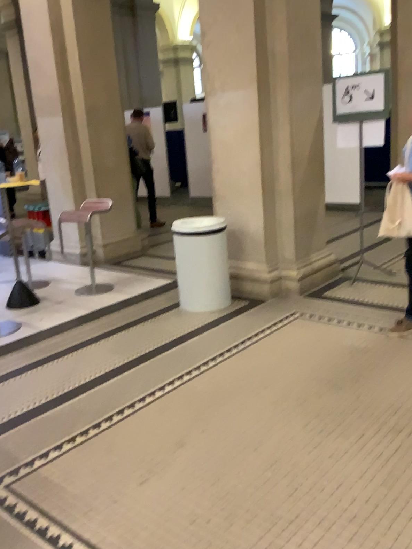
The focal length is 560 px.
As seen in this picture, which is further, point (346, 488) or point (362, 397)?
point (362, 397)

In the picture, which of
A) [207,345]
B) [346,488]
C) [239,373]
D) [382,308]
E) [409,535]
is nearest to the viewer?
[409,535]

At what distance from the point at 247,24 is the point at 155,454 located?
11.0ft

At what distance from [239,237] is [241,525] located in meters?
3.08

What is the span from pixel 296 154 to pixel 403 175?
4.39 ft

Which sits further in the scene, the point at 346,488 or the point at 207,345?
the point at 207,345

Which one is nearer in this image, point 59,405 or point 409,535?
point 409,535

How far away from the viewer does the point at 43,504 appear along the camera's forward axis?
236 centimetres

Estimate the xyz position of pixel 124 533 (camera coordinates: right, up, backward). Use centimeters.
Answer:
(-31, -99, -217)

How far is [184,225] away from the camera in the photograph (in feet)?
15.0

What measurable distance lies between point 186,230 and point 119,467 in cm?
230

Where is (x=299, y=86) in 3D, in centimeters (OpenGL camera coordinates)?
(78, 156, -460)

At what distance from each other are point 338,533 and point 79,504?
1.05 meters

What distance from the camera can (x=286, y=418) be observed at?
2889 mm

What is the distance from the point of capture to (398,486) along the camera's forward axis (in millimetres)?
2310

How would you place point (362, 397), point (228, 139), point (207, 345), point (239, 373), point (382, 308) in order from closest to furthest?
point (362, 397) → point (239, 373) → point (207, 345) → point (382, 308) → point (228, 139)

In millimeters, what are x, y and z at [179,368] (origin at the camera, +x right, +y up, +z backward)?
(-171, -601, -3582)

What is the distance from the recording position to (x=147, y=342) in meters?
4.07

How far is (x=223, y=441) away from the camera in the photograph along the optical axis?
273cm

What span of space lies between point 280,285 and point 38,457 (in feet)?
9.01

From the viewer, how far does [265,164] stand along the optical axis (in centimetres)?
463

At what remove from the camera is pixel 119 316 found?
15.4ft

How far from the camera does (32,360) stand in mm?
3878
